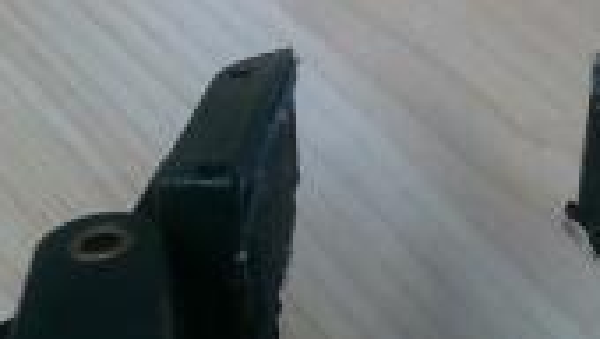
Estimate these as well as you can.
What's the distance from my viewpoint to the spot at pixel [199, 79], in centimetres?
18.0 centimetres
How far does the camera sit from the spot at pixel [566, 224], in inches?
6.8 inches
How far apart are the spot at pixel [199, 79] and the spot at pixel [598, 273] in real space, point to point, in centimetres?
10.1 centimetres
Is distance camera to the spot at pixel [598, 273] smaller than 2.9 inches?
no
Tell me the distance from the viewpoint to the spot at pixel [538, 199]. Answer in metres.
0.175 metres
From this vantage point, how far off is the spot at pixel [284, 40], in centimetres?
18.6 centimetres
